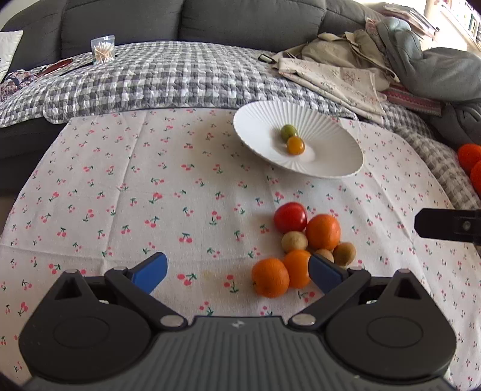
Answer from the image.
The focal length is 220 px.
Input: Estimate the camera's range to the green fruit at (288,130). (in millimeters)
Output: ~352 millimeters
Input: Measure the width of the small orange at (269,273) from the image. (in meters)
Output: ~0.031 meters
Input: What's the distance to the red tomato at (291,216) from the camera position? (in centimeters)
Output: ~23.4 centimeters
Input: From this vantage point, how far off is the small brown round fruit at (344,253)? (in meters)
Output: ~0.214 meters
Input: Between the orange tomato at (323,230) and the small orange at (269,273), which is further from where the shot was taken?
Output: the orange tomato
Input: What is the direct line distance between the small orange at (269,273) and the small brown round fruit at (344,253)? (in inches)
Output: ~3.7 inches
